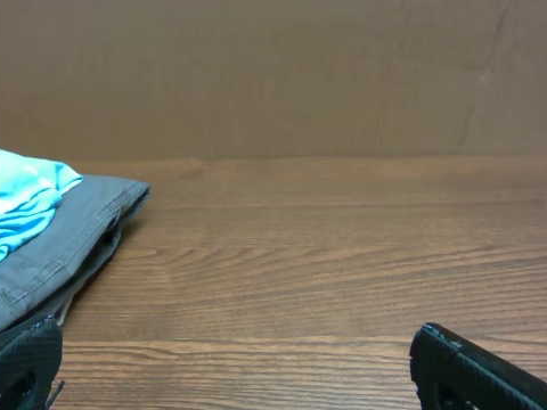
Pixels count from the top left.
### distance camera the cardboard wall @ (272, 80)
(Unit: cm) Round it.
The estimated depth of the cardboard wall @ (272, 80) from the camera is 55 cm.

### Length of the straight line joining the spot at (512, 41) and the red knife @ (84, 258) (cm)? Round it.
I don't see a red knife.

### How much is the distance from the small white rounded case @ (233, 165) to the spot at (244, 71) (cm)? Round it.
I can't answer that: there isn't a small white rounded case in the photo.

